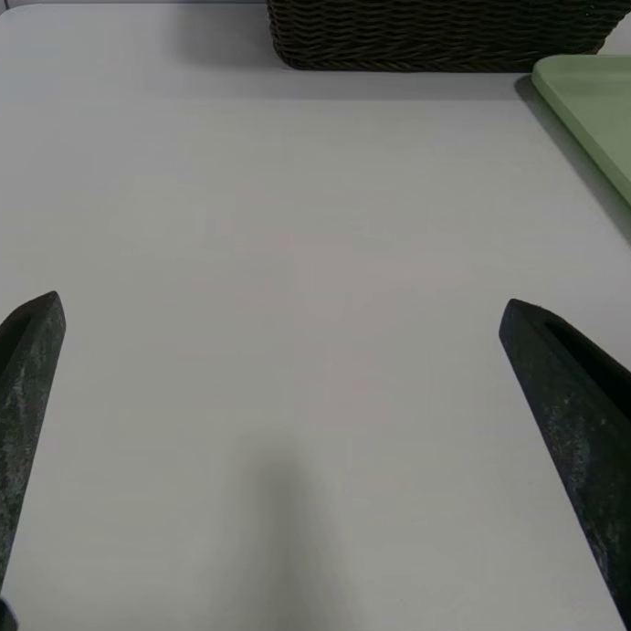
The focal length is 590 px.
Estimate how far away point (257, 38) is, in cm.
49.1
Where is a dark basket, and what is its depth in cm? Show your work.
Pixel: (436, 36)
Edges: (271, 36), (606, 36)
Apparent size = 606 - 271 = 335 px
Actual size: about 23.5 cm
Distance = focal length * actual size / apparent size = 590 * 23.5 / 335 = 41.4 cm
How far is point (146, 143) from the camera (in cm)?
36.3
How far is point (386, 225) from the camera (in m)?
0.301
